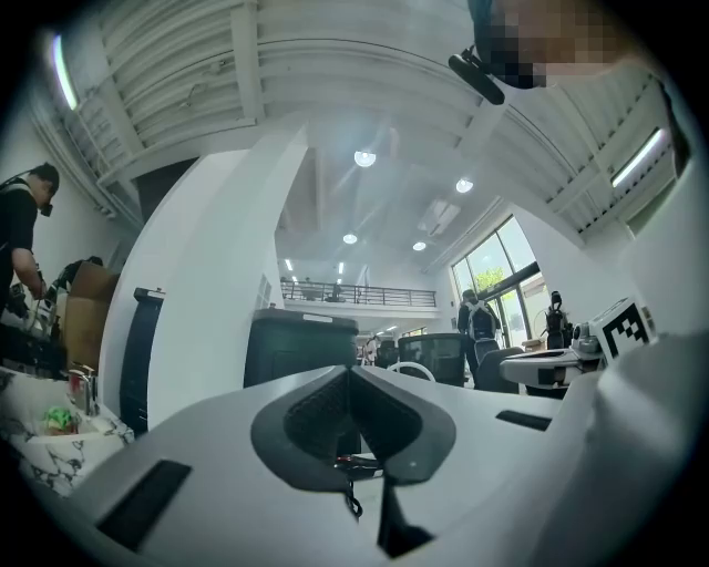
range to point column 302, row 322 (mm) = 665
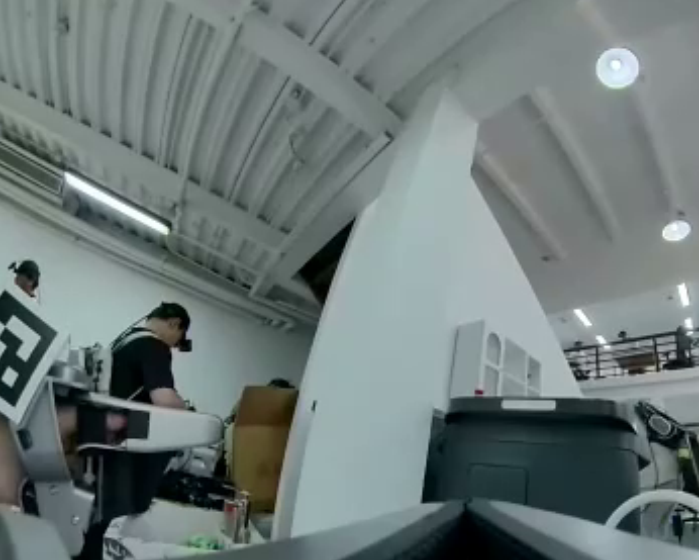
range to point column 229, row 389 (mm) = 3877
